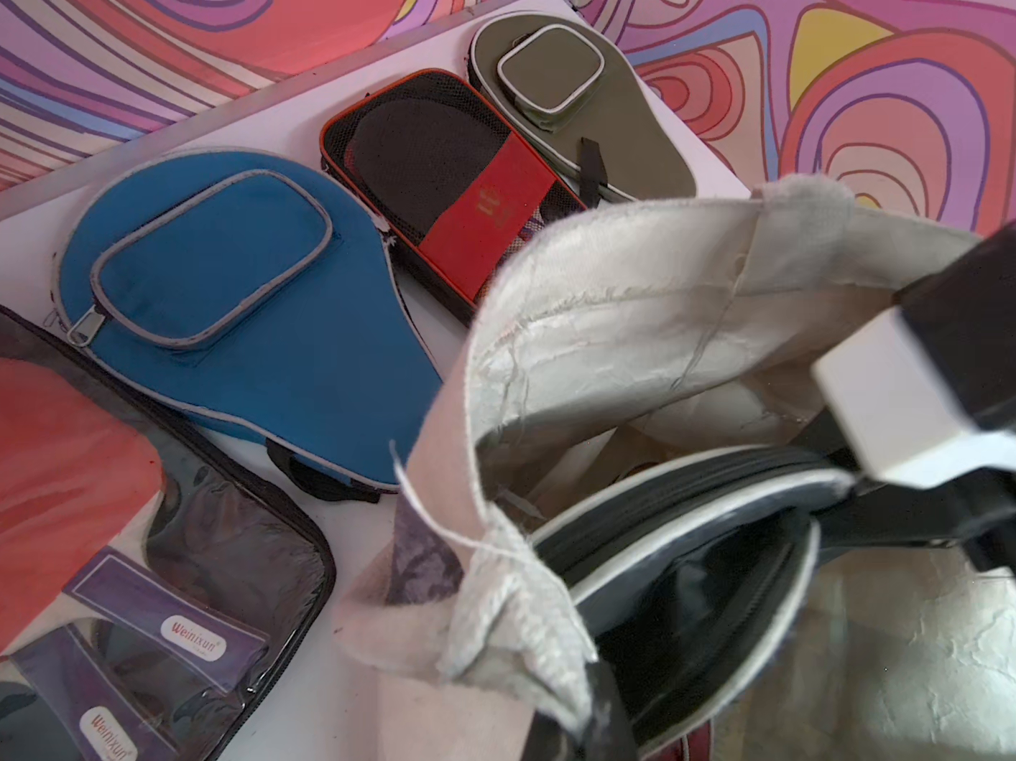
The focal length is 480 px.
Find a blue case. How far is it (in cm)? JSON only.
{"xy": [228, 294], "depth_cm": 32.9}
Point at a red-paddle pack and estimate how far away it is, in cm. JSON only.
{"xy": [425, 151], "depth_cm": 43.2}
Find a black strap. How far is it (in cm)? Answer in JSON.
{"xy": [315, 482], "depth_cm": 33.5}
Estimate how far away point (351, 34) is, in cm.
48.2
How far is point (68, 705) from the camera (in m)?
0.250
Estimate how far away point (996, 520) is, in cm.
15.0
